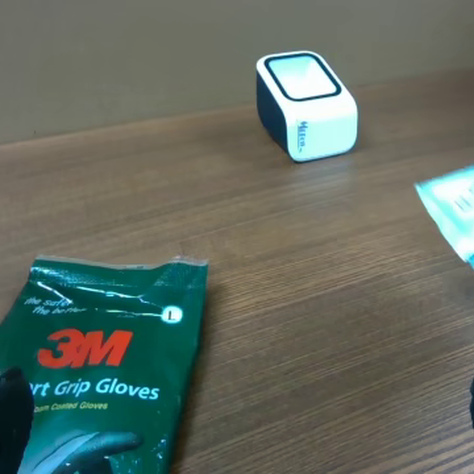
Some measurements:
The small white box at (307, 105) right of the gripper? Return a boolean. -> true
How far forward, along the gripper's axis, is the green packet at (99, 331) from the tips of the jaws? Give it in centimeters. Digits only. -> 15.3
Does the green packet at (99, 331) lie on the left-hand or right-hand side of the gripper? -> left
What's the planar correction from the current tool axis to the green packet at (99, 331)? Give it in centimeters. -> left by 10.2, down by 10.6
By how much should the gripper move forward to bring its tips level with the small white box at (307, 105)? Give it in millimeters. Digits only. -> 407
